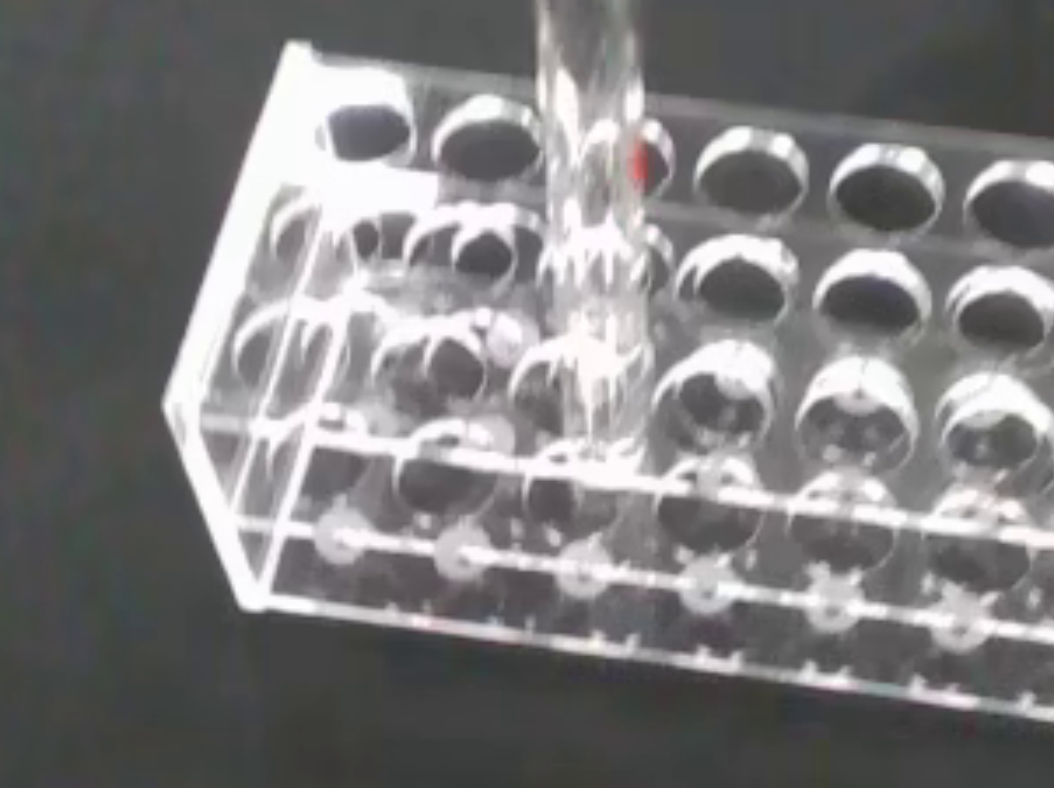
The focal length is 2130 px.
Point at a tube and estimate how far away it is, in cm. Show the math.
Pixel: (597, 152)
Edge pixels: (548, 169), (639, 167)
Size in the image = sqrt((639 - 548)^2 + (169 - 167)^2) = 91 px
True size ≈ 1.5 cm
Depth = focal length * true size / size in the image = 2130 * 1.5 / 91 = 35.1 cm
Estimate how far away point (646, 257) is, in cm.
37.3
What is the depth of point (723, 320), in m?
0.381
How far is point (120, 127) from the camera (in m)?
0.478
